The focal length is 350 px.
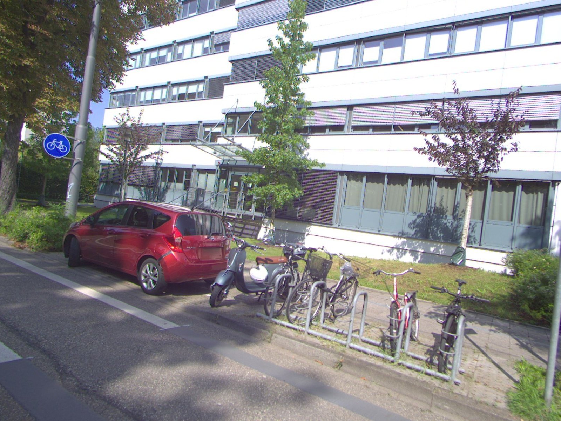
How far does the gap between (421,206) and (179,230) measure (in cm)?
1148

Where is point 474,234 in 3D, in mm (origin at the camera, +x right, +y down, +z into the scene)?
(7576, 908, 13174)

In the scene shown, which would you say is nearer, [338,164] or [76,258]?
[76,258]

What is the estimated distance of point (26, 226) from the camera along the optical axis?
361 inches

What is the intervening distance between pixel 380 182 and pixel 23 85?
531 inches

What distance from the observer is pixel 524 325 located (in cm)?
678

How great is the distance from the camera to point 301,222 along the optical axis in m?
17.4

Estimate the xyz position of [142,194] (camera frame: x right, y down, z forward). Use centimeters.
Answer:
(-1087, -122, 2800)

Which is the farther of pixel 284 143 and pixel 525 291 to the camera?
pixel 284 143

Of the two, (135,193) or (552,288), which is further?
(135,193)

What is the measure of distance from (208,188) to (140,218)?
56.9 ft

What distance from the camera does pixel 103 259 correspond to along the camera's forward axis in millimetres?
6715

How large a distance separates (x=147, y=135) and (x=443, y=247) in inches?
929

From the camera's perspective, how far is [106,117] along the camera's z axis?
31639mm

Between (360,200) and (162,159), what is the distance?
600 inches

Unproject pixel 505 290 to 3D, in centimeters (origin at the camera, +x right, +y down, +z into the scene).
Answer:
(557, 191, 830)

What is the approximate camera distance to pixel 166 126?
88.5 ft

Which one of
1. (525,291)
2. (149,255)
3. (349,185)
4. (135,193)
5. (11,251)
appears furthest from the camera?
(135,193)

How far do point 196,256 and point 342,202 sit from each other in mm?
11324

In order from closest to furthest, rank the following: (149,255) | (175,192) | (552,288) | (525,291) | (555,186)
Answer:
(149,255) → (552,288) → (525,291) → (555,186) → (175,192)

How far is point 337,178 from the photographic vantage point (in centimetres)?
1976

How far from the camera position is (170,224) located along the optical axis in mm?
6023

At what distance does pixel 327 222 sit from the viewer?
16564mm
